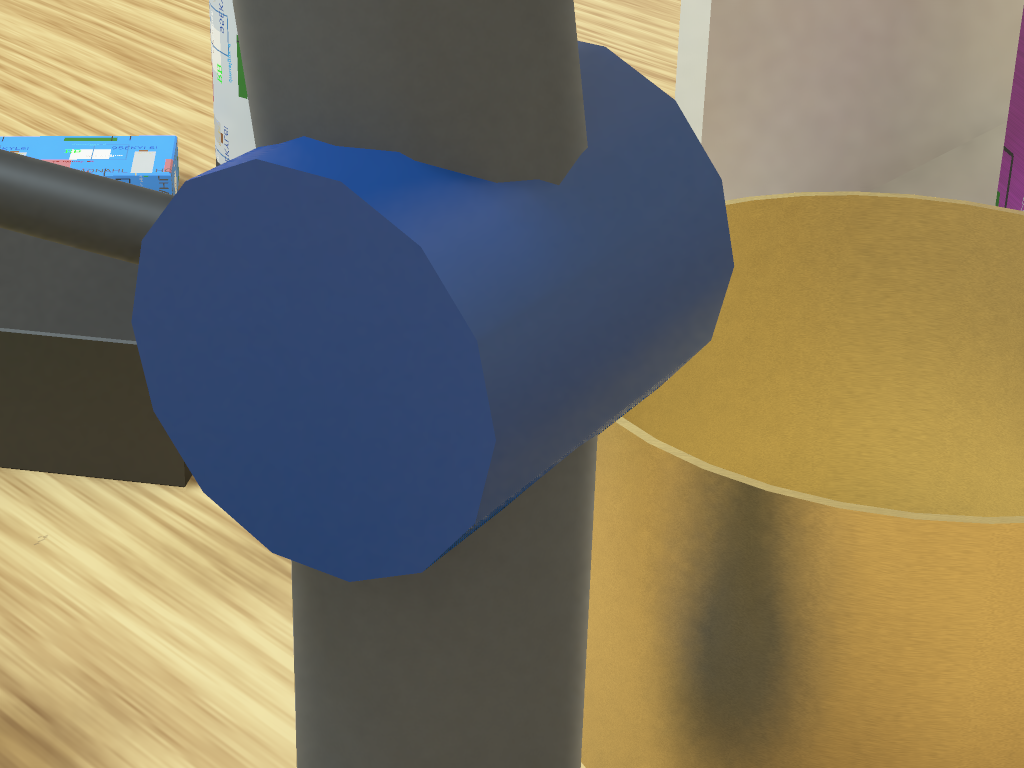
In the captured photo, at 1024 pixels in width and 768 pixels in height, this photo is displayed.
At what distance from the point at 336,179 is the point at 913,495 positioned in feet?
1.256

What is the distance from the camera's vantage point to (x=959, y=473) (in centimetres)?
69.6

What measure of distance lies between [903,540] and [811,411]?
0.205 metres

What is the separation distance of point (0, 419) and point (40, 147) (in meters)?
0.247

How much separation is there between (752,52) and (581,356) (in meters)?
0.458

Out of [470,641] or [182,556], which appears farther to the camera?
[182,556]

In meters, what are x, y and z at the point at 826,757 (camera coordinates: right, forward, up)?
(0.078, 0.528, -0.093)

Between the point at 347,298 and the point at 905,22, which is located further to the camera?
the point at 905,22

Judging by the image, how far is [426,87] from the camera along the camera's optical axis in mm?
375

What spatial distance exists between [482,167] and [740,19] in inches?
17.66

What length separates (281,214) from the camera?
14.84 inches

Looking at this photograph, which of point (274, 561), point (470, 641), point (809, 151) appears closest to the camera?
point (470, 641)

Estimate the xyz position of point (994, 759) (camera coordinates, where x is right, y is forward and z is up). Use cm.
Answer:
(11.9, 52.3, -9.3)

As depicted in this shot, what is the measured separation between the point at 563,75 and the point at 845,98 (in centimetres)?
51.9

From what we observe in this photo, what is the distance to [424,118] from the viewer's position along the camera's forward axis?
377 mm

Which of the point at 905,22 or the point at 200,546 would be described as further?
the point at 905,22

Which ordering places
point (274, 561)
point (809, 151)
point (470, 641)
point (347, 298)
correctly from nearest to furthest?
point (347, 298) < point (470, 641) < point (274, 561) < point (809, 151)

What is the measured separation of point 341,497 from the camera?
396 mm

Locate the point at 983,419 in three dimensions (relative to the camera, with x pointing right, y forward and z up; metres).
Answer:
(0.152, 0.685, -0.011)

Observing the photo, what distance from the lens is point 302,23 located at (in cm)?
37.5

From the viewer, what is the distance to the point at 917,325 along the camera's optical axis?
0.680 metres

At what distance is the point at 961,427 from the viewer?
2.261 feet

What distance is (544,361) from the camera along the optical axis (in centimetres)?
38.1
